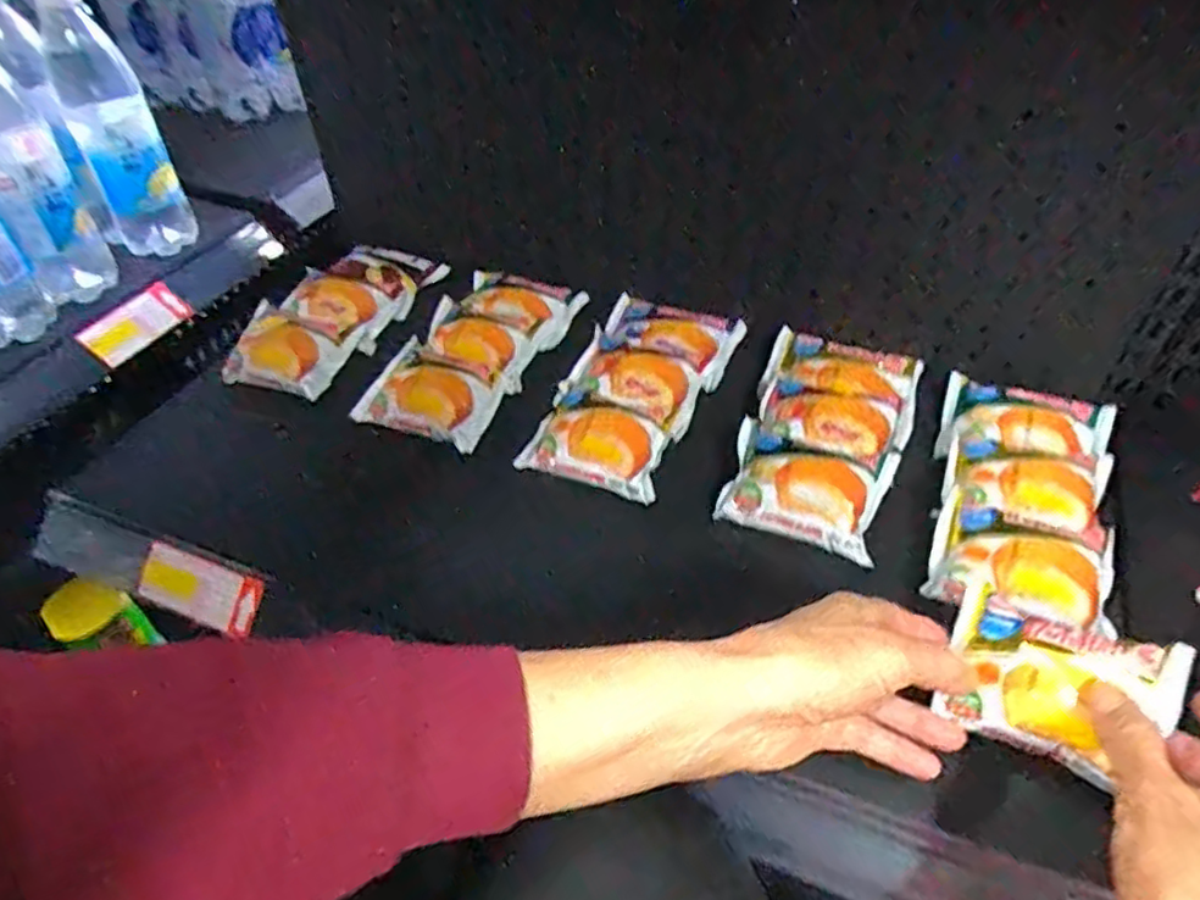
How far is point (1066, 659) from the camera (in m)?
0.356
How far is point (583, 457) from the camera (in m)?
0.521
